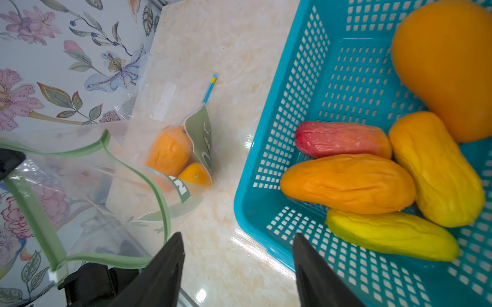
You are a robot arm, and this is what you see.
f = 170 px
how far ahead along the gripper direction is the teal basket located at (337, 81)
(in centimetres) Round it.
The teal basket located at (337, 81): 23 cm.

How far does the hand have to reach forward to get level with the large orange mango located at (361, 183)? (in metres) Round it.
Roughly 0.10 m ahead of the tips.

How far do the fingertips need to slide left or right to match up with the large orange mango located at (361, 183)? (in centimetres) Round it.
Close to 14 cm right.

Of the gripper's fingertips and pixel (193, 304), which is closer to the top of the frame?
The gripper's fingertips are nearer the top of the frame than pixel (193, 304).

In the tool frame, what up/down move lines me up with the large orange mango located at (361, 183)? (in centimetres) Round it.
Shift 3 cm down.

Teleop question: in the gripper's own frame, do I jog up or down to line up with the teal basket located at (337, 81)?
You'd move up.

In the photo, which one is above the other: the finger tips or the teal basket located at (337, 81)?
The teal basket located at (337, 81) appears above the finger tips in the photo.

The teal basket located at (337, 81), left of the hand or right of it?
Right, as far as I can tell.

